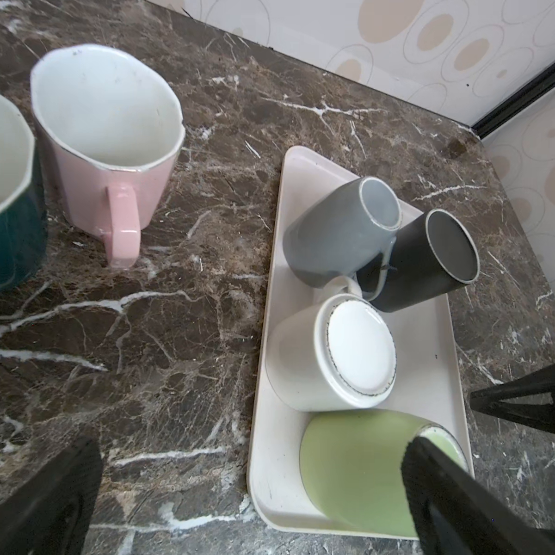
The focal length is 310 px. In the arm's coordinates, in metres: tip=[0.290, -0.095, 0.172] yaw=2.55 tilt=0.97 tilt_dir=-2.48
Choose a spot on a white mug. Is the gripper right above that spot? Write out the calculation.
White mug: pixel (331, 363)
Spot straight below the gripper: (155, 444)
Error right in the picture: about 0.102 m
Error up in the picture: about 0.048 m
Picture right, in the arm's axes = (cos(yaw), sin(yaw)) = (cos(2.55), sin(2.55)) = (-0.830, 0.558)
Picture up, in the arm's axes = (-sin(yaw), cos(yaw)) = (-0.558, -0.830)
Move = error right * picture right + error up * picture up = 0.102 * (-0.830, 0.558) + 0.048 * (-0.558, -0.830) = (-0.111, 0.017) m
New position = tip + move = (0.290, -0.095) + (-0.111, 0.017) = (0.179, -0.078) m
Length of the move = sqrt((-0.111)^2 + 0.017^2) = 0.112 m
Lined up (within 0.02 m)? 0.112 >= 0.02, so no
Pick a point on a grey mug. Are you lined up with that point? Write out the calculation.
Grey mug: pixel (346, 228)
Spot straight below the gripper: (155, 444)
Error right in the picture: about 0.132 m
Error up in the picture: about 0.160 m
Picture right, in the arm's axes = (cos(yaw), sin(yaw)) = (cos(2.55), sin(2.55)) = (-0.830, 0.558)
Picture up, in the arm's axes = (-sin(yaw), cos(yaw)) = (-0.558, -0.830)
Move = error right * picture right + error up * picture up = 0.132 * (-0.830, 0.558) + 0.160 * (-0.558, -0.830) = (-0.199, -0.059) m
New position = tip + move = (0.290, -0.095) + (-0.199, -0.059) = (0.091, -0.154) m
Length of the move = sqrt((-0.199)^2 + (-0.059)^2) = 0.208 m
Lined up (within 0.02 m)? 0.208 >= 0.02, so no
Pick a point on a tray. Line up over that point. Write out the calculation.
Tray: pixel (427, 394)
Spot straight below the gripper: (155, 444)
Error right in the picture: about 0.305 m
Error up in the picture: about 0.043 m
Picture right, in the arm's axes = (cos(yaw), sin(yaw)) = (cos(2.55), sin(2.55)) = (-0.830, 0.558)
Picture up, in the arm's axes = (-sin(yaw), cos(yaw)) = (-0.558, -0.830)
Move = error right * picture right + error up * picture up = 0.305 * (-0.830, 0.558) + 0.043 * (-0.558, -0.830) = (-0.277, 0.135) m
New position = tip + move = (0.290, -0.095) + (-0.277, 0.135) = (0.013, 0.040) m
Length of the move = sqrt((-0.277)^2 + 0.135^2) = 0.308 m
Lined up to begin with (within 0.02 m)? 0.308 >= 0.02, so no
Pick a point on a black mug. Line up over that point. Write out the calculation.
Black mug: pixel (429, 262)
Spot straight below the gripper: (155, 444)
Error right in the picture: about 0.227 m
Error up in the picture: about 0.145 m
Picture right, in the arm's axes = (cos(yaw), sin(yaw)) = (cos(2.55), sin(2.55)) = (-0.830, 0.558)
Picture up, in the arm's axes = (-sin(yaw), cos(yaw)) = (-0.558, -0.830)
Move = error right * picture right + error up * picture up = 0.227 * (-0.830, 0.558) + 0.145 * (-0.558, -0.830) = (-0.269, 0.006) m
New position = tip + move = (0.290, -0.095) + (-0.269, 0.006) = (0.021, -0.089) m
Length of the move = sqrt((-0.269)^2 + 0.006^2) = 0.269 m
Lined up to begin with (within 0.02 m)? 0.269 >= 0.02, so no
